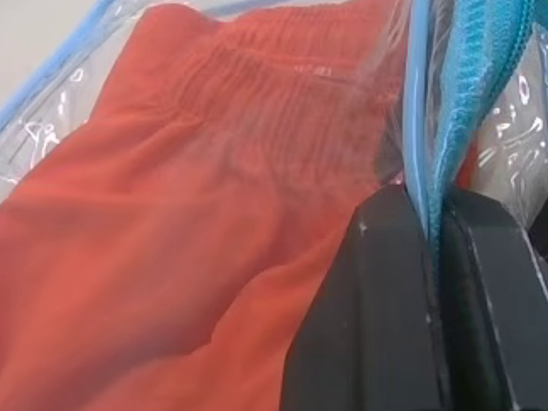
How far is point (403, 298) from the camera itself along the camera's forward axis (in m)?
0.064

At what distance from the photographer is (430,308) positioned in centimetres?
6.4

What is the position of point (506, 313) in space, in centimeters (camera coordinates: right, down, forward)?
(2.2, 1.0, 6.3)

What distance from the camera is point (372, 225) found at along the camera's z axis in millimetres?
73

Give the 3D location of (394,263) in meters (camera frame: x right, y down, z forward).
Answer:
(0.012, 0.006, 0.068)

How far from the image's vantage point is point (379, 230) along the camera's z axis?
7.2 centimetres

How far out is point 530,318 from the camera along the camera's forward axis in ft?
0.205

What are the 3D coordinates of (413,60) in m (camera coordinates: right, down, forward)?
(0.020, -0.021, 0.094)

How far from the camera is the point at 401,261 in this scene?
0.223ft

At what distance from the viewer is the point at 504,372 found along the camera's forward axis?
58 millimetres

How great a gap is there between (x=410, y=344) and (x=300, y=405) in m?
0.011

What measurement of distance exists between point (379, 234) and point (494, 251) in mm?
12

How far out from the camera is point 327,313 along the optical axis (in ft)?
0.215

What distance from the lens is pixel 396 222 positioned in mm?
74
